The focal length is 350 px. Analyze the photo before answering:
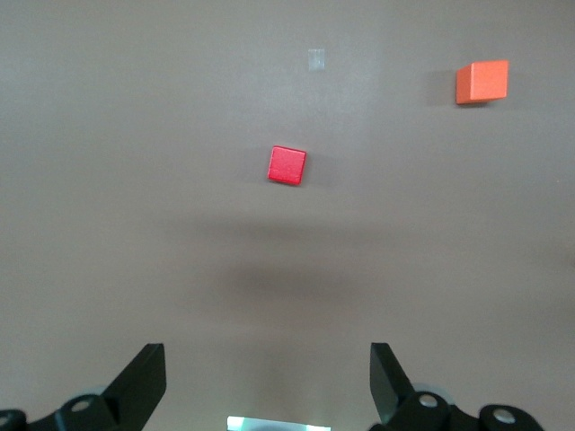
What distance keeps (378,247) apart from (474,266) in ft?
0.536

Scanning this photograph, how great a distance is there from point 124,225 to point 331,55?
428 millimetres

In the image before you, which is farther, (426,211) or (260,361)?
(260,361)

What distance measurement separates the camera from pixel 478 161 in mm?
538

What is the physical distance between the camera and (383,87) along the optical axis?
1.710 ft

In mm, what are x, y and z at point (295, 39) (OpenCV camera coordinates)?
(7, -266, 511)

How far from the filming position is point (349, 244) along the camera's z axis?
0.574 meters

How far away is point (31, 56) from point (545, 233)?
85.3 cm

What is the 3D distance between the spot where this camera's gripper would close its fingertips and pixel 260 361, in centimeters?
50.0

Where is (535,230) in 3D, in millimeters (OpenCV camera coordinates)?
(397, 18, 557)

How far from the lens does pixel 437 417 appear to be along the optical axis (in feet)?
0.317

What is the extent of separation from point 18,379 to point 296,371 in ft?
1.712

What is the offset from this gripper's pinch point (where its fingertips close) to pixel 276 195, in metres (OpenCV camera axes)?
(-0.012, -0.101, 0.397)

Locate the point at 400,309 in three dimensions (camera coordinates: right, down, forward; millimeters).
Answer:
(188, 154, 594)

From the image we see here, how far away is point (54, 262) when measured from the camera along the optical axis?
59.8 cm

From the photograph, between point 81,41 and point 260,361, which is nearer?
point 81,41

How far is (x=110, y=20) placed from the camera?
51.4 cm

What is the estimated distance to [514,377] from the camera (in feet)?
2.010

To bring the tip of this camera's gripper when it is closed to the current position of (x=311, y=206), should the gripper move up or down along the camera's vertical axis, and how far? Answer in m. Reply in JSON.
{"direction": "up", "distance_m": 0.084}

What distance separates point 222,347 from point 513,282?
0.511 meters

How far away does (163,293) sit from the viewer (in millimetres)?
602

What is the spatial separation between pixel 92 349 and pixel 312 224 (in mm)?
463

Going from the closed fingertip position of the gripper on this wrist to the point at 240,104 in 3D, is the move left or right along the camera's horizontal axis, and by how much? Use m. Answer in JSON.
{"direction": "left", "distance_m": 0.066}

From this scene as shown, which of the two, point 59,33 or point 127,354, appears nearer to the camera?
point 59,33

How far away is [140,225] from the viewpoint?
0.579m
